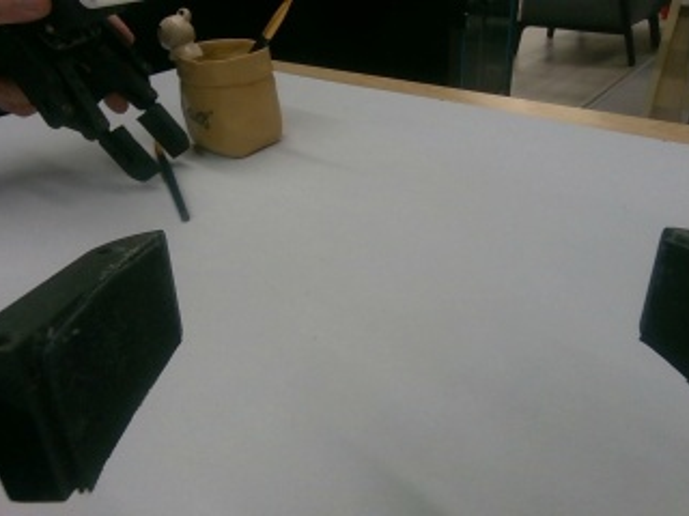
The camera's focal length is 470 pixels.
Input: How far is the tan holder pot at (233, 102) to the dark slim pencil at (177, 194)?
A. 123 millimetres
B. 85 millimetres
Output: B
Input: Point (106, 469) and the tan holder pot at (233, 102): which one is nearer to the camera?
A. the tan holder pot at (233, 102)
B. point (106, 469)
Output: B
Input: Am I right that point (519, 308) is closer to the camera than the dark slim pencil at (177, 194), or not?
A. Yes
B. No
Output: A
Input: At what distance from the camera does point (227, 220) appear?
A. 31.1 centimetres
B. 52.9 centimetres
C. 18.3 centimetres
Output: A
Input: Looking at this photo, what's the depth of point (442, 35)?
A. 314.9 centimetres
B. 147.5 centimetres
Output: B
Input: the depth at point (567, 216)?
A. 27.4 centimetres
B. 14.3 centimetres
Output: A
